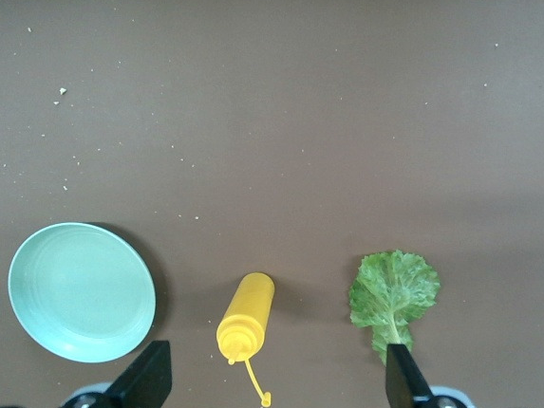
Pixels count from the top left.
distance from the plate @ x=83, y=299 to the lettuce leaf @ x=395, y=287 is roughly 43cm
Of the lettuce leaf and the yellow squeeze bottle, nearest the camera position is the yellow squeeze bottle.
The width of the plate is 20cm.
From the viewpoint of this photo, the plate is 51cm away.
